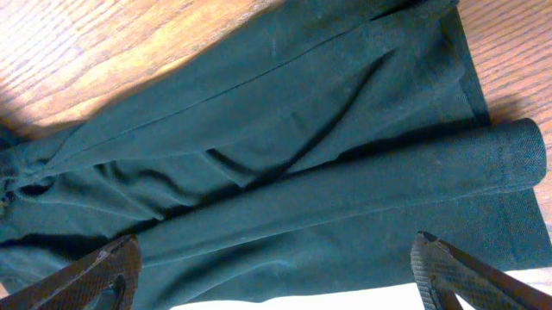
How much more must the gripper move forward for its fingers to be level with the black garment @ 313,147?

12.4 cm

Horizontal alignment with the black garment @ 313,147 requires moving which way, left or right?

right

